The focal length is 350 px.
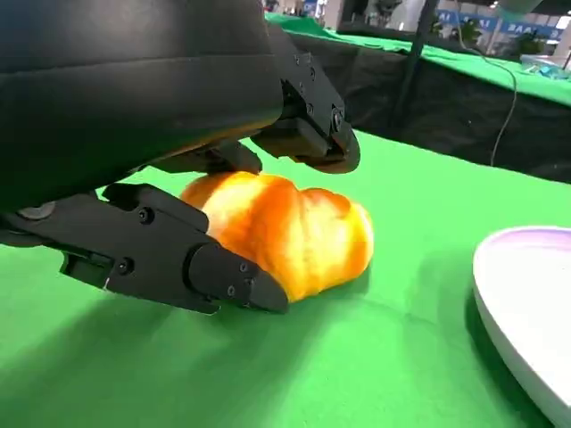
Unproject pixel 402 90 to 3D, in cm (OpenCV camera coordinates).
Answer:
(26.3, -29.4, 82.0)

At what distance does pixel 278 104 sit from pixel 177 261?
50 millimetres

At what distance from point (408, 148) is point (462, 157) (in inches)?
18.57

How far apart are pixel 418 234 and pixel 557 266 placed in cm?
8.4

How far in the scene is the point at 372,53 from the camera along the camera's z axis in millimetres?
819

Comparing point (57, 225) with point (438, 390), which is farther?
point (438, 390)

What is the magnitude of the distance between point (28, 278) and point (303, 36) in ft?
2.846

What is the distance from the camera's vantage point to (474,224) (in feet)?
0.910

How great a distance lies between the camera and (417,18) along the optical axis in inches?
57.18

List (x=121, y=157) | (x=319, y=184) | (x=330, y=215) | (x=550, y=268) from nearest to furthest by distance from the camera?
1. (x=121, y=157)
2. (x=330, y=215)
3. (x=550, y=268)
4. (x=319, y=184)

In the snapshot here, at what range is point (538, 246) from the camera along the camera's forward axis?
0.735 feet

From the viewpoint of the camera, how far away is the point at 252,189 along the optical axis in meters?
0.146

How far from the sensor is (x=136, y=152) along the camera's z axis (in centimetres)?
6.4

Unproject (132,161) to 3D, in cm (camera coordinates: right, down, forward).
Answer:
(-2.9, -1.0, 6.5)

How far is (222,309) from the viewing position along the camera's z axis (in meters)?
0.159

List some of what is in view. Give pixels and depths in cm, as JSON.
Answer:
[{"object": "plate", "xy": [527, 294], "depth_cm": 19.1}, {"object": "bread", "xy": [294, 231], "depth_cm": 14.8}]

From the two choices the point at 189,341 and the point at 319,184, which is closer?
the point at 189,341

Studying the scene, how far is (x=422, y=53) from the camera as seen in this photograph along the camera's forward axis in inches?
30.73
